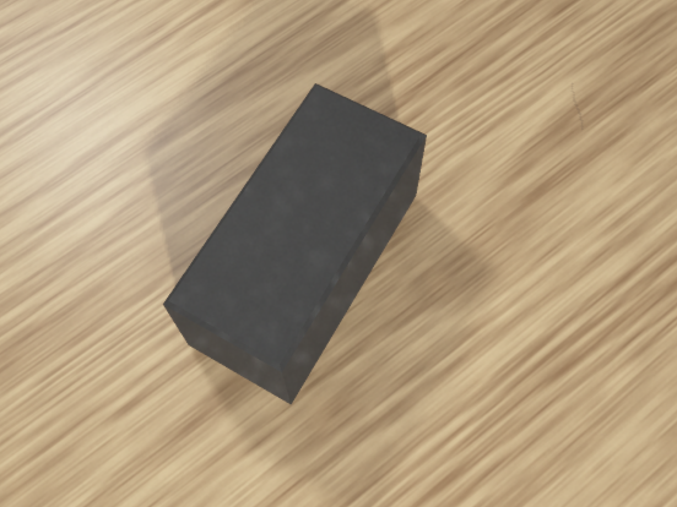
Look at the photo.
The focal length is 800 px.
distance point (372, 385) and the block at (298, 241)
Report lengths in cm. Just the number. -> 5.0
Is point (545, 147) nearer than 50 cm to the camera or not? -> yep
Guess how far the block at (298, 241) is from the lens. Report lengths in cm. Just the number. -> 20.0
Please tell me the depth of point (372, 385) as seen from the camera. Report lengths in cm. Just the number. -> 22.3
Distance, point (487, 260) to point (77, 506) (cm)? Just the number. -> 13.3
